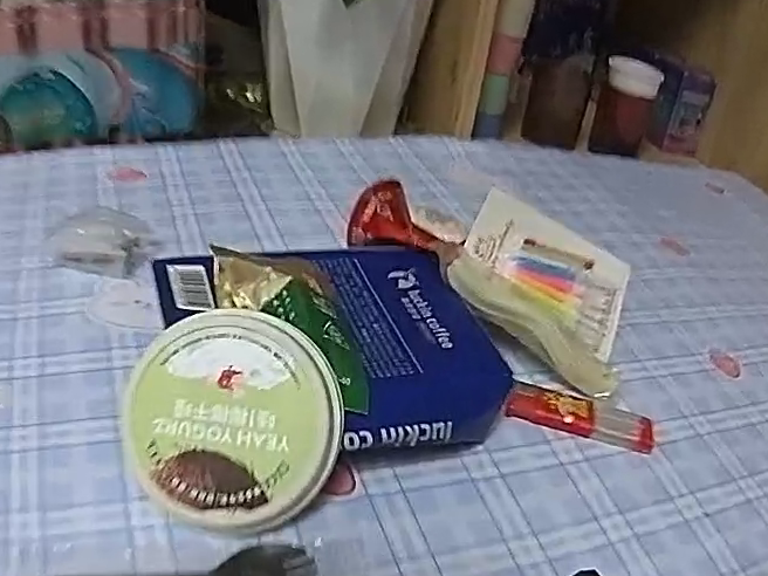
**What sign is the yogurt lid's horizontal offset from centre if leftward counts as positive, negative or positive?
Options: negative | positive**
positive

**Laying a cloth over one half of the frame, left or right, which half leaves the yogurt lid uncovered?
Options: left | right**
right

